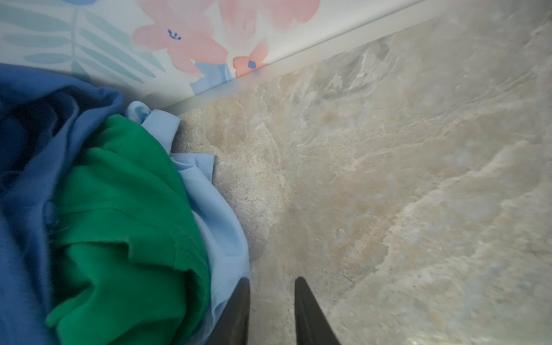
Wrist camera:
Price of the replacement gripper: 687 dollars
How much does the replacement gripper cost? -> 687 dollars
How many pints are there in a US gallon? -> There are 8 pints in a US gallon.
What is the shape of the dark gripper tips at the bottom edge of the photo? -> Narrow and tapered
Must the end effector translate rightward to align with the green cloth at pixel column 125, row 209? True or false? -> False.
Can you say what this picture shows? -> It shows a pile of blue and green cloth on a beige, stone-patterned surface, with a white flower-printed panel behind it and two dark gripper tips at the bottom.
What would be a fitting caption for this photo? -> Crumpled fabrics lie on a marbled surface beside a floral-patterned panel.
